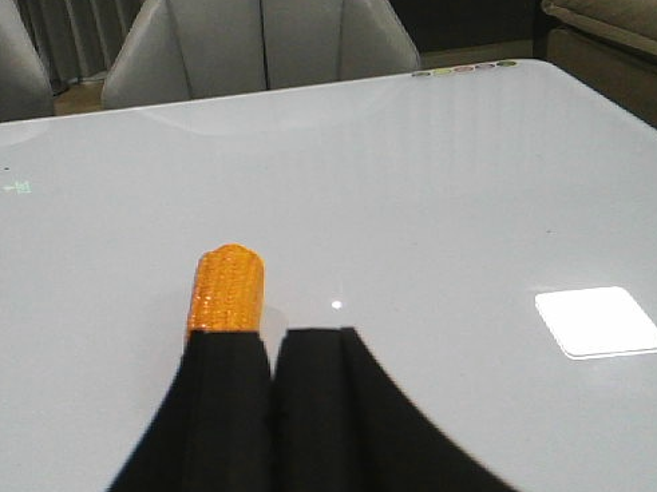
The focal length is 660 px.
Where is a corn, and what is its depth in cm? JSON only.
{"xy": [228, 297], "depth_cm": 39.2}
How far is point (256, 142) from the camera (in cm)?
73.5
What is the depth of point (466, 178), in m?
0.585
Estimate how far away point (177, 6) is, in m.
1.043
